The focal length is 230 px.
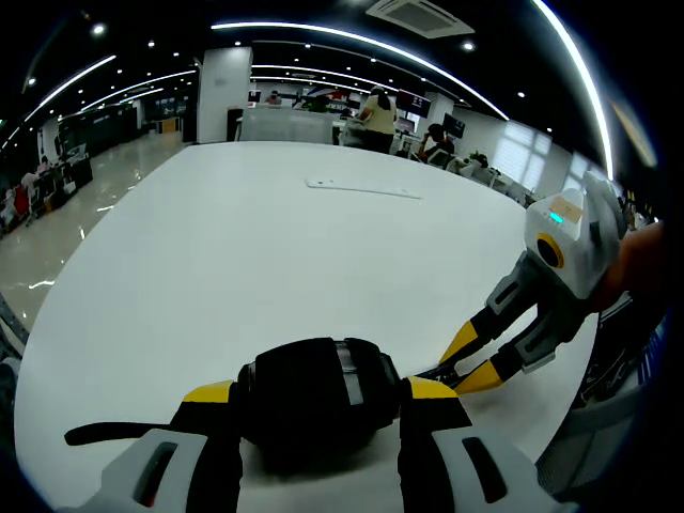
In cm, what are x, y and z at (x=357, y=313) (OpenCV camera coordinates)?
(2.5, 4.1, 22.0)

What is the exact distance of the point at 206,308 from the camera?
192 mm

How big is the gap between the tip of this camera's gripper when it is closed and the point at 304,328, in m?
0.087

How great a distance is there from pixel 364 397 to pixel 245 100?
6.316 meters

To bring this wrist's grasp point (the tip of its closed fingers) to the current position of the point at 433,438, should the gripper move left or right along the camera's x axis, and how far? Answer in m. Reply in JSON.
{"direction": "right", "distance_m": 0.030}

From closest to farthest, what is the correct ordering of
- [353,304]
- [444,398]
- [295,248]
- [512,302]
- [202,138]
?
[444,398] → [512,302] → [353,304] → [295,248] → [202,138]

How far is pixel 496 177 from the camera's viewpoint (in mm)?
3232

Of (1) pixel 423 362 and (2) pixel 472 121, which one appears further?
(2) pixel 472 121

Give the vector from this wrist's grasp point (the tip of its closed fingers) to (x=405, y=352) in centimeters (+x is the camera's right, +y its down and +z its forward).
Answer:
(6.5, 1.5, 7.8)

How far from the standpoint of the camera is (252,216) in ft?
1.082

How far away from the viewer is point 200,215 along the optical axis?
31.4cm

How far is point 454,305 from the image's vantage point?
25.2 centimetres

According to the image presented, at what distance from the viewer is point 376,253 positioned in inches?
12.02

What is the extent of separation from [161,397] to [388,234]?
360 mm

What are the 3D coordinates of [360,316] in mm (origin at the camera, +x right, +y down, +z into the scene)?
(28, 44, 217)

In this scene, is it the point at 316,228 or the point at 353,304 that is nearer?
the point at 353,304

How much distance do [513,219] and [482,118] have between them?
6543 mm

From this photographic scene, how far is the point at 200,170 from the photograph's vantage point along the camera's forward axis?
1.587ft

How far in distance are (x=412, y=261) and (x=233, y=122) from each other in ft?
18.645

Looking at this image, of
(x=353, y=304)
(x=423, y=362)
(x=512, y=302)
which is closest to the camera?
(x=512, y=302)

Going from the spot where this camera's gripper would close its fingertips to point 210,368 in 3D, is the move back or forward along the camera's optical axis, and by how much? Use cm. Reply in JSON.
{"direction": "forward", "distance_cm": 3.4}

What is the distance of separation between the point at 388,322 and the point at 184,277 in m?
0.224

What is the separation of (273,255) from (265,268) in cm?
2.5

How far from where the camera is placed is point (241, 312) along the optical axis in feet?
0.647

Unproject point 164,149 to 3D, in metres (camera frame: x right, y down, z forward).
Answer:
(-3.821, -2.806, 3.551)

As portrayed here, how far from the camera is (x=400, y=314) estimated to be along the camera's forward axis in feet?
0.744
